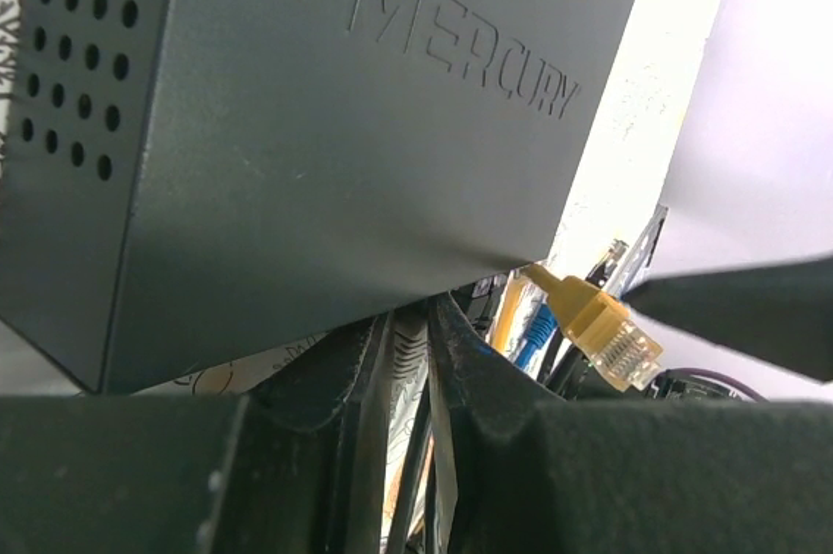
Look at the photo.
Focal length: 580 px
Measured against the claw, the yellow plug at pixel (593, 321) lies right.
